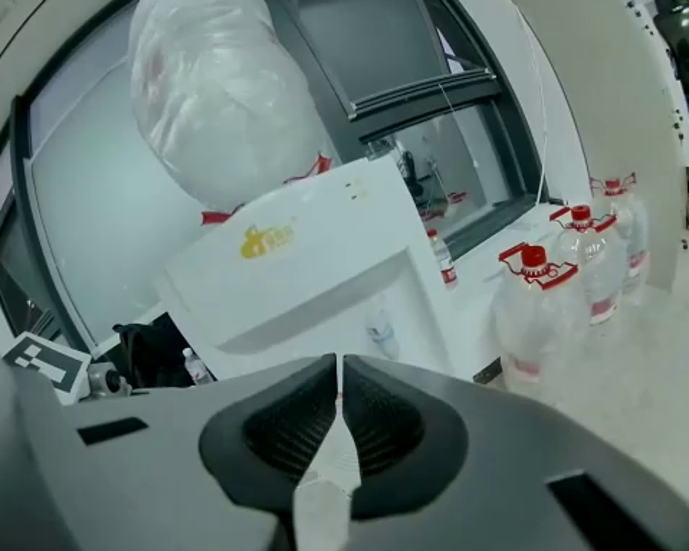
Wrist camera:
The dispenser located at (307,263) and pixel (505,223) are 1.11 metres apart.
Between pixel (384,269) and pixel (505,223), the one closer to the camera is pixel (384,269).
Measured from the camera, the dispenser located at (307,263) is 0.22 metres away.
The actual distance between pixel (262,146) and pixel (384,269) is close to 0.20 metres.
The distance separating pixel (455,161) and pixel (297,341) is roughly 1.52 metres.
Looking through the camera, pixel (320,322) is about 0.27 metres away.
